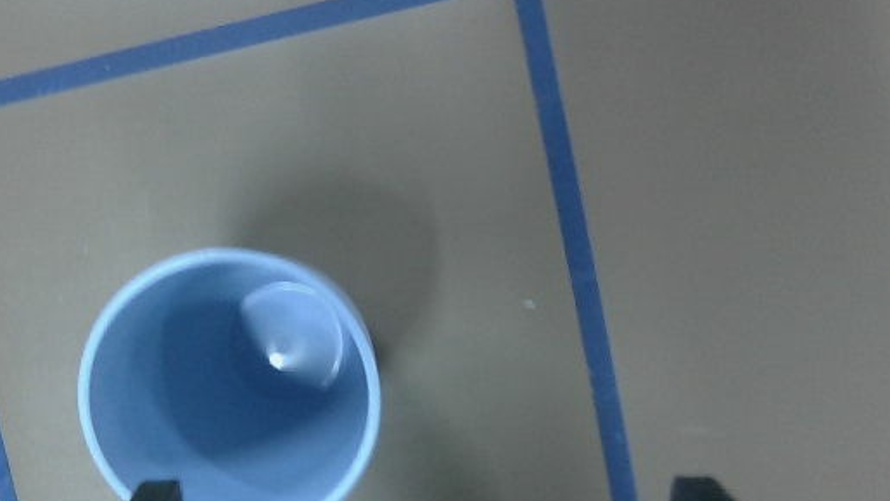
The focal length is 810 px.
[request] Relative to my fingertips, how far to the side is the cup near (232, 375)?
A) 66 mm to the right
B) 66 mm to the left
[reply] B
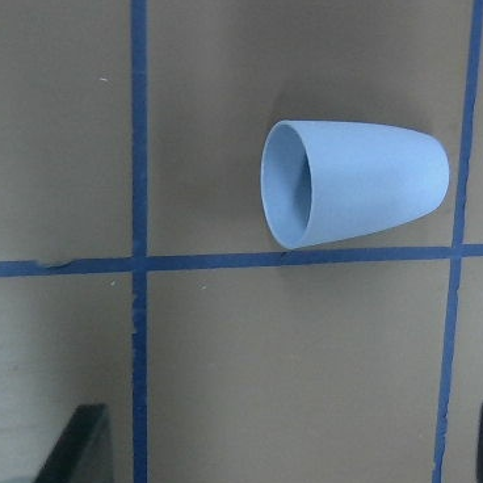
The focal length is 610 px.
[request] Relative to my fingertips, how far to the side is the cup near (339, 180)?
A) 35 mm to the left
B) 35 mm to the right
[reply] B
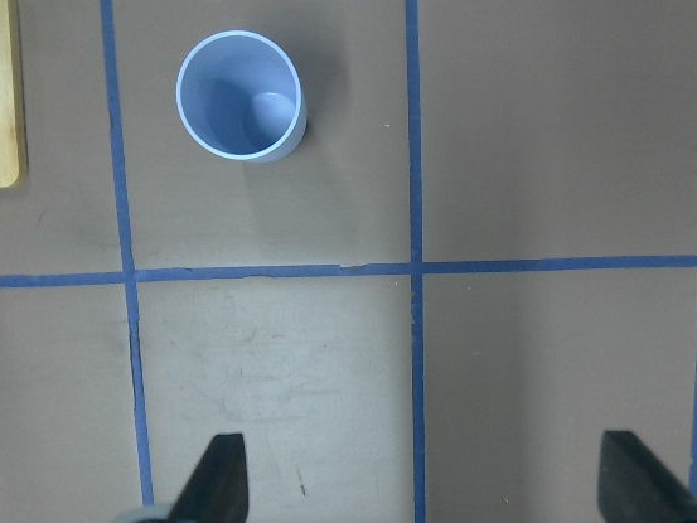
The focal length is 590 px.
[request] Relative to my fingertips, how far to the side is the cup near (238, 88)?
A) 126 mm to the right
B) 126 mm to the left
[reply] B
